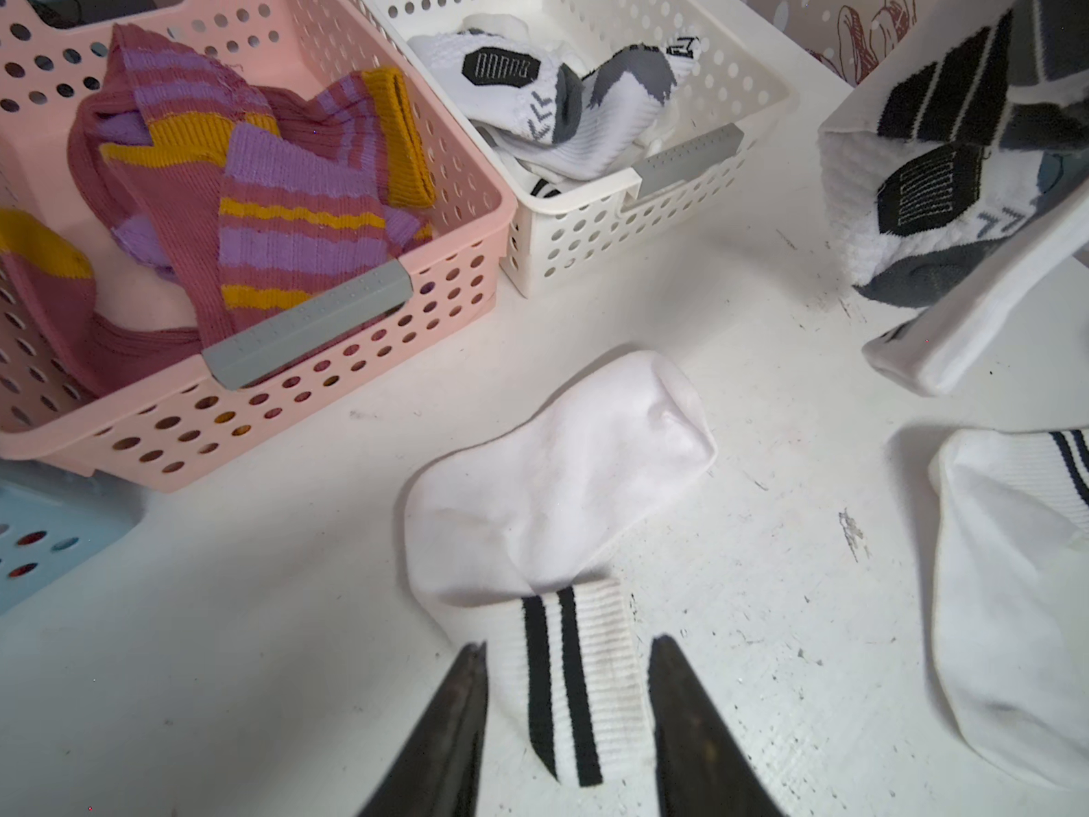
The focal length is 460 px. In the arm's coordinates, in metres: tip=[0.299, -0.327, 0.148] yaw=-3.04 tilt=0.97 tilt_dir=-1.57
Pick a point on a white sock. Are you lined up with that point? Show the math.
White sock: at (1035, 492)
Where the gripper would land if it went straight down: (525, 661)
Gap right in the image ≈ 0.311 m
Gap up in the image ≈ 0.084 m
Image right, in the arm's axes = (cos(yaw), sin(yaw)) = (cos(-3.04), sin(-3.04)) = (-0.995, -0.101)
Image up, in the arm's axes = (-sin(yaw), cos(yaw)) = (0.101, -0.995)
Move = gap right × image right + gap up × image up = 0.311 × (-0.995, -0.101) + 0.084 × (0.101, -0.995) = (-0.301, -0.115) m
Goal = tip + move = (0.299, -0.327) + (-0.301, -0.115) = (-0.002, -0.442) m
Distance to move = √((-0.301)² + (-0.115)²) = 0.322 m
Lined up (within 0.02 m)? 0.322 ≥ 0.02, so no
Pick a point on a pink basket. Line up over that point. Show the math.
Pink basket: at (180, 444)
Where the gripper would land if it went straight down: (525, 661)
Gap right in the image ≈ -0.153 m
Gap up in the image ≈ 0.077 m
Image right, in the arm's axes = (cos(yaw), sin(yaw)) = (cos(-3.04), sin(-3.04)) = (-0.995, -0.101)
Image up, in the arm's axes = (-sin(yaw), cos(yaw)) = (0.101, -0.995)
Move = gap right × image right + gap up × image up = -0.153 × (-0.995, -0.101) + 0.077 × (0.101, -0.995) = (0.160, -0.061) m
Goal = tip + move = (0.299, -0.327) + (0.160, -0.061) = (0.459, -0.388) m
Distance to move = √(0.160² + (-0.061)²) = 0.171 m
Already lined up (within 0.02 m)? 0.171 ≥ 0.02, so no
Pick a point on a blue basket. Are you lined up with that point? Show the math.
Blue basket: at (15, 521)
Where the gripper would land if it went straight down: (525, 661)
Gap right in the image ≈ -0.183 m
Gap up in the image ≈ 0.041 m
Image right, in the arm's axes = (cos(yaw), sin(yaw)) = (cos(-3.04), sin(-3.04)) = (-0.995, -0.101)
Image up, in the arm's axes = (-sin(yaw), cos(yaw)) = (0.101, -0.995)
Move = gap right × image right + gap up × image up = -0.183 × (-0.995, -0.101) + 0.041 × (0.101, -0.995) = (0.186, -0.022) m
Goal = tip + move = (0.299, -0.327) + (0.186, -0.022) = (0.485, -0.349) m
Distance to move = √(0.186² + (-0.022)²) = 0.187 m
Lined up (within 0.02 m)? 0.187 ≥ 0.02, so no
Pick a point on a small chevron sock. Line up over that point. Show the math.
Small chevron sock: at (509, 84)
Where the gripper would land if it went straight down: (525, 661)
Gap right in the image ≈ -0.025 m
Gap up in the image ≈ 0.307 m
Image right, in the arm's axes = (cos(yaw), sin(yaw)) = (cos(-3.04), sin(-3.04)) = (-0.995, -0.101)
Image up, in the arm's axes = (-sin(yaw), cos(yaw)) = (0.101, -0.995)
Move = gap right × image right + gap up × image up = -0.025 × (-0.995, -0.101) + 0.307 × (0.101, -0.995) = (0.056, -0.303) m
Goal = tip + move = (0.299, -0.327) + (0.056, -0.303) = (0.355, -0.630) m
Distance to move = √(0.056² + (-0.303)²) = 0.308 m
Already lined up (within 0.02 m)? 0.308 ≥ 0.02, so no
